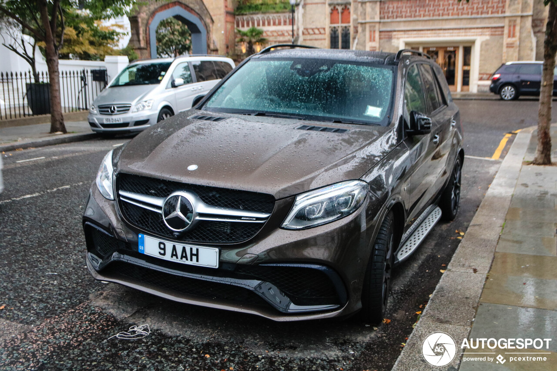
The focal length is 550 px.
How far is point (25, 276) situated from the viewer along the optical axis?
13.5 ft

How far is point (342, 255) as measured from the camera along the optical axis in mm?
2971

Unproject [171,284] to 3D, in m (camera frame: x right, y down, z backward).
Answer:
(-0.62, 0.57, -3.17)

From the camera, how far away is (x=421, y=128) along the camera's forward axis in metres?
4.05

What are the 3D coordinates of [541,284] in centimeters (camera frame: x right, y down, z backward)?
(193, 73, -405)

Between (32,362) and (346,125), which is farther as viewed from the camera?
(346,125)

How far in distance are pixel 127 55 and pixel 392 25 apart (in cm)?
1766

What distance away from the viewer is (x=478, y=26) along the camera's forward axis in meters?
34.9

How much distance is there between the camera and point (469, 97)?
2944 cm

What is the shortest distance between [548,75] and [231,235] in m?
7.40

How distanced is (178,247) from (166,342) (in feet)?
1.91

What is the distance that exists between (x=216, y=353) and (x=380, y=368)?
0.91 m

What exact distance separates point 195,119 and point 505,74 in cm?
2525

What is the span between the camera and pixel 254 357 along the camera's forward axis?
3053 mm

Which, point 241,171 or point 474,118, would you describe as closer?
point 241,171

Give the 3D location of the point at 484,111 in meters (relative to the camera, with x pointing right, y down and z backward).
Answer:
(7.90, -2.85, -21.12)

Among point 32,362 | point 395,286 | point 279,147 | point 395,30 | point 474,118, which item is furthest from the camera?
point 395,30

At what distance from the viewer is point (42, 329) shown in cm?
329

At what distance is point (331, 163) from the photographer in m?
3.22

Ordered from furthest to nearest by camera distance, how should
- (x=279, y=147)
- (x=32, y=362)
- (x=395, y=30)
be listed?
(x=395, y=30) → (x=279, y=147) → (x=32, y=362)

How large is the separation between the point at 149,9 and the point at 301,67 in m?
30.0

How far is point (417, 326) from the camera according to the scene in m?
3.38

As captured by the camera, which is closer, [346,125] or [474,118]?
[346,125]
